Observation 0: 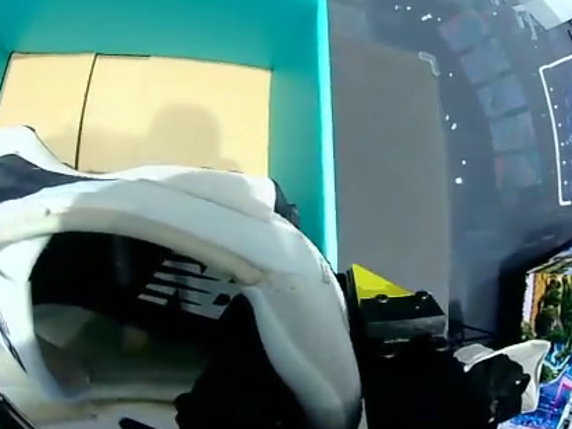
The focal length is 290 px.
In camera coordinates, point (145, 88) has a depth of 27 cm.
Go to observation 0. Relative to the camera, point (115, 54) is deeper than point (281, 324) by 18 cm.
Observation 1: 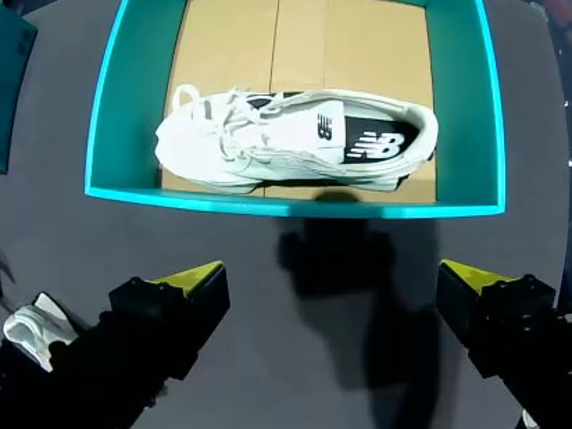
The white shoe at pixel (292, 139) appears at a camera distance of 24 cm.
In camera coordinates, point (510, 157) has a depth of 32 cm.
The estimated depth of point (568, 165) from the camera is 31 cm.
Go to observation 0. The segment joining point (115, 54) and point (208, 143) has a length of 15 cm.
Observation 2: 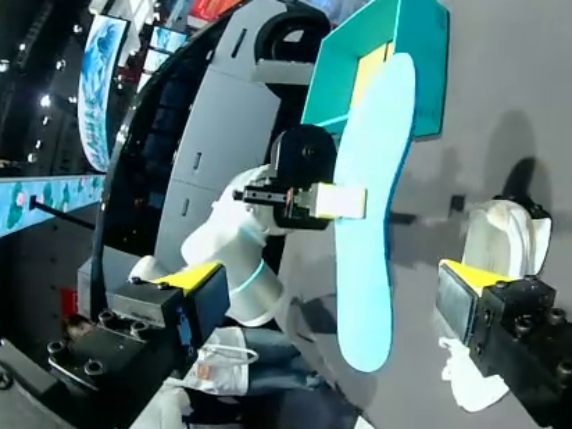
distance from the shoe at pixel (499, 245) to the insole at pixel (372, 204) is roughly 20 cm
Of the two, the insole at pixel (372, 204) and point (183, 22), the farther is point (183, 22).
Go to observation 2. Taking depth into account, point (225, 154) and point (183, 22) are 524 cm apart.
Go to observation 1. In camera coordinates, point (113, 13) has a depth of 35 cm.
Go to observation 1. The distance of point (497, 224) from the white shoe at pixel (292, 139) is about 31 cm.
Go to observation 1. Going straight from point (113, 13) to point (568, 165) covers 82 cm.
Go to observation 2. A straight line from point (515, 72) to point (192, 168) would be 250 cm long.
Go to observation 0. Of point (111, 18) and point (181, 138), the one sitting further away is point (181, 138).
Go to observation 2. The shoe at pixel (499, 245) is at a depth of 27 cm.
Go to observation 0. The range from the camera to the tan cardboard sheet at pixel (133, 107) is 27 cm.
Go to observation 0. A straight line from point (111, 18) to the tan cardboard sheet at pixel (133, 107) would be 10 cm long.
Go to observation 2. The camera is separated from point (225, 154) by 259 cm.
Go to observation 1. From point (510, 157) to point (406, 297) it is 25 cm.
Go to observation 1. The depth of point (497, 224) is 33 cm.
